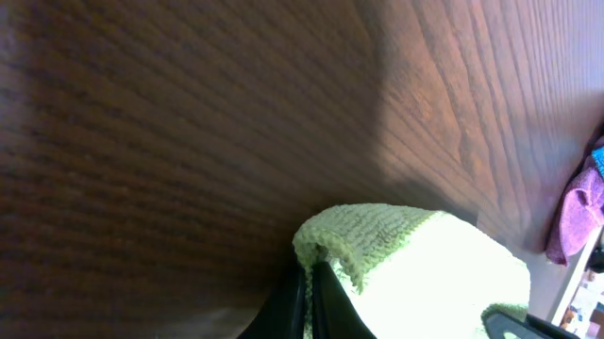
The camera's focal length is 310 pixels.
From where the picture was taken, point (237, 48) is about 6.4 cm away.
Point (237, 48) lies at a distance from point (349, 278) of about 7.4 cm.
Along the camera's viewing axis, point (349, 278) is 9.7 cm out.
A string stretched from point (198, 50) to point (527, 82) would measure 19.9 cm.
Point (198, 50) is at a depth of 6.0 cm.
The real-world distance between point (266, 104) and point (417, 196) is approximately 9.0 cm.
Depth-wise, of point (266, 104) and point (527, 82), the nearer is point (266, 104).
